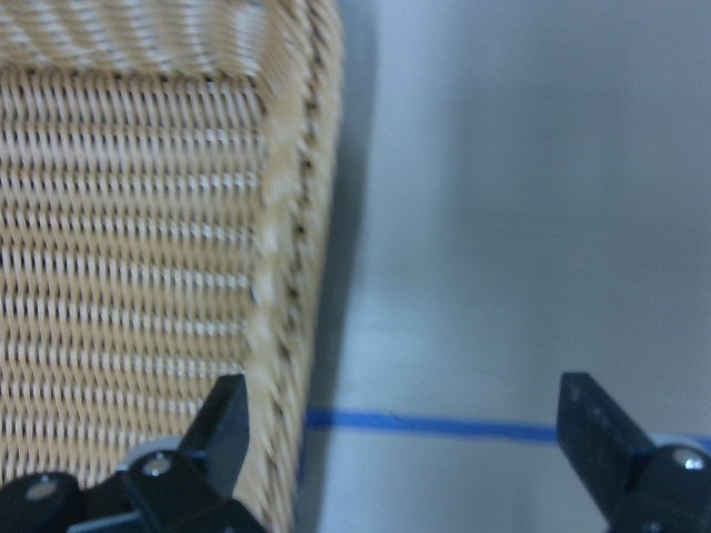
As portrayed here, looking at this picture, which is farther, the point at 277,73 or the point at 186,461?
the point at 277,73

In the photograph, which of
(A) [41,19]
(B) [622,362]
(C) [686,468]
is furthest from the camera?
(B) [622,362]

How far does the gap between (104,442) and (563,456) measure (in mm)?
224

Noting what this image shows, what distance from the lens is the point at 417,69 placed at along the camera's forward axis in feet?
0.829

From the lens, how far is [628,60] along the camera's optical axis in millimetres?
245

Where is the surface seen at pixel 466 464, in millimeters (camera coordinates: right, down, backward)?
(50, 99, -256)

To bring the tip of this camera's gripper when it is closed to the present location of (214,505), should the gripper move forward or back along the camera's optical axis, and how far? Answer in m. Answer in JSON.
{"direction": "back", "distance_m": 0.077}

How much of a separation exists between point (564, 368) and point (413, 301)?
80mm

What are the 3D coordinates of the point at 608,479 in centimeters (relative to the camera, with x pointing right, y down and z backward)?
(5.4, 4.7, -11.4)

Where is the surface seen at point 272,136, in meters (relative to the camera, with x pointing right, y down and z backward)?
(-0.042, -0.059, -0.239)

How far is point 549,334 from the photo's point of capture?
0.253 meters

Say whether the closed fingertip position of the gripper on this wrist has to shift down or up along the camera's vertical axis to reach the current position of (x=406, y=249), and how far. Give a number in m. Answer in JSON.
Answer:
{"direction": "up", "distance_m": 0.046}

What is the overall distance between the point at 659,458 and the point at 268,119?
20.2 centimetres

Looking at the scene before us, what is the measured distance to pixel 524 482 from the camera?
0.835 ft

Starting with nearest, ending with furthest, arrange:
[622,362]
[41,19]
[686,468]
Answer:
[686,468] < [41,19] < [622,362]

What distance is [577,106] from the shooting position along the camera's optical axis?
24.8 cm

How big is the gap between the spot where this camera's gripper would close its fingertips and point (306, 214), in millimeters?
94

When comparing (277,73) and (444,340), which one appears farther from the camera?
(444,340)

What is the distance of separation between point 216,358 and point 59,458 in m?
0.094

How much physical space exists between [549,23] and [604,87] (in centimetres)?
4.0

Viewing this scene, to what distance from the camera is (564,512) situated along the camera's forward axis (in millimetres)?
253

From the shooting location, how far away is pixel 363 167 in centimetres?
25.5

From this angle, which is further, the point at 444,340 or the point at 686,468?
the point at 444,340

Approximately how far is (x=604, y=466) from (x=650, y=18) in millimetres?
222

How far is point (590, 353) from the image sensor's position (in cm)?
25.2

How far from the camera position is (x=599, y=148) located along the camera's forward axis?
0.248 m

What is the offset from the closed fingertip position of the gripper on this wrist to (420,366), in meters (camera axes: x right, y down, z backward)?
(0.016, 0.012, -0.098)
